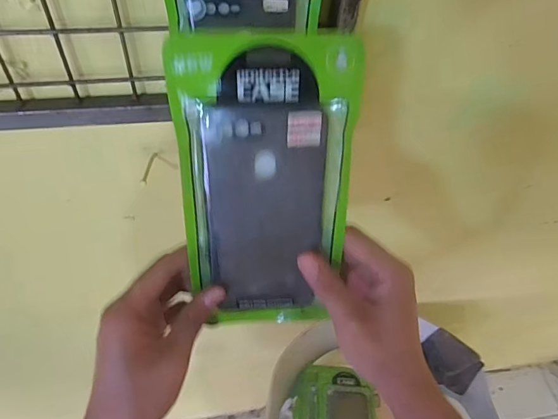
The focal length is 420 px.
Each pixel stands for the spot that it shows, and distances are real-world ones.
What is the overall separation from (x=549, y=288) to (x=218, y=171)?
1702 millimetres

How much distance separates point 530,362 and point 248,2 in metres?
1.863

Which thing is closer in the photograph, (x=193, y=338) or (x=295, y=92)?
(x=295, y=92)

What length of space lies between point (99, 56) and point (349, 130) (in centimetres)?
24.5

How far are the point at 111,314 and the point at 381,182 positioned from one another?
41.0cm

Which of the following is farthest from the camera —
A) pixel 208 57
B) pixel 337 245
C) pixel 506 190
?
pixel 506 190

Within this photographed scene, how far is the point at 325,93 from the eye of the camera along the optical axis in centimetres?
24.5

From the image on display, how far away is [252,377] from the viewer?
123.1cm

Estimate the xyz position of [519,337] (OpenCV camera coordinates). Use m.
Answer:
(0.965, 0.511, 1.669)

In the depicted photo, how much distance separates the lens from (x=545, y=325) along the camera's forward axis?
159.5 centimetres

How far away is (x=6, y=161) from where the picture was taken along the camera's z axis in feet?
4.242

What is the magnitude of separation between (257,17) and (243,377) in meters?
1.125

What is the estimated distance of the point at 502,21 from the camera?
41.3 cm

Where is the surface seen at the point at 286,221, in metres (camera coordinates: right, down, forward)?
(0.005, 0.008, 0.281)

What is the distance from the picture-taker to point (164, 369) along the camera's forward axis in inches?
11.03

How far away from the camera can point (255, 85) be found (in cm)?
23.9

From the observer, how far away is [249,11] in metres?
0.300

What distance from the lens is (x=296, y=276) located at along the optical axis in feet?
0.994

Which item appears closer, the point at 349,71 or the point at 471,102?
the point at 349,71

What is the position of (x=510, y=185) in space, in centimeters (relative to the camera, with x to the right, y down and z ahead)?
(33.6, -3.5, 60.5)

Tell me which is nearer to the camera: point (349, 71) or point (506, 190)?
point (349, 71)

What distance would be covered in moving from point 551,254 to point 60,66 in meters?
1.678

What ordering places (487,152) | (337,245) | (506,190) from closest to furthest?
(337,245) → (487,152) → (506,190)
